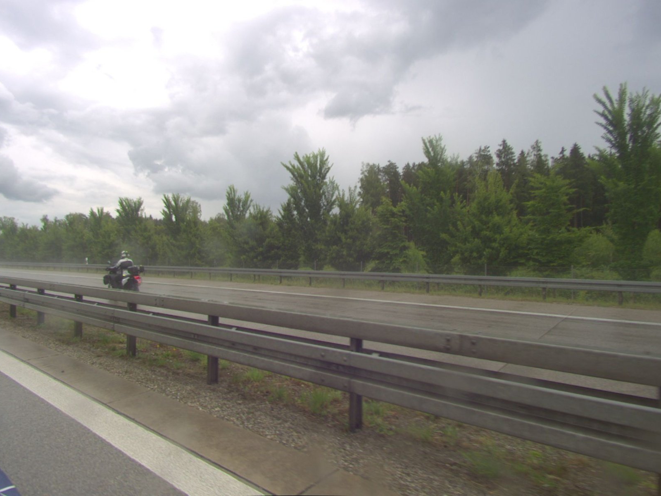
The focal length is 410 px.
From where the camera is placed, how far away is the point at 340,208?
73.3 ft

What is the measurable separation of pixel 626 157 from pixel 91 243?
142ft

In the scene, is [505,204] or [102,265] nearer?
[505,204]

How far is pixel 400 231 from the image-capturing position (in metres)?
21.2

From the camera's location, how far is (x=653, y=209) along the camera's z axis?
48.3 ft

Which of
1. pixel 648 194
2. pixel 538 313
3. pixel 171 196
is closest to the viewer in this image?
pixel 538 313

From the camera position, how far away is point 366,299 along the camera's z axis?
1435 cm

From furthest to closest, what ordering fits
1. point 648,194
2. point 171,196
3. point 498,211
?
point 171,196 → point 498,211 → point 648,194

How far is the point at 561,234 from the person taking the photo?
16600 mm

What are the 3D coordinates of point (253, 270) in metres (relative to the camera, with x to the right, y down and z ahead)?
(-4.24, 1.17, 22.30)

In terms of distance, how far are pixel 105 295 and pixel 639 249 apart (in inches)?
789

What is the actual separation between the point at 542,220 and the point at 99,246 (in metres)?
38.5

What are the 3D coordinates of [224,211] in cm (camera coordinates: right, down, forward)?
(-739, -251, 2832)

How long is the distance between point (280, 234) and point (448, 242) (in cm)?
1098

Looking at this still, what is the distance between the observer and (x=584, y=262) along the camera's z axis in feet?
55.4

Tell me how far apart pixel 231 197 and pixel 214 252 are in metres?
4.18

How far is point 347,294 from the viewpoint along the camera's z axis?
1603 centimetres

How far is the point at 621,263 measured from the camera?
15.7 metres

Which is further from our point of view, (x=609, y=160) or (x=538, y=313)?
(x=609, y=160)

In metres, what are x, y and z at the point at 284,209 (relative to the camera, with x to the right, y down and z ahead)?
(-2.96, -2.37, 25.98)

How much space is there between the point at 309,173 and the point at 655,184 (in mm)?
15139

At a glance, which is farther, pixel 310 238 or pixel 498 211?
pixel 310 238

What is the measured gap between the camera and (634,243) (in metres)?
15.5
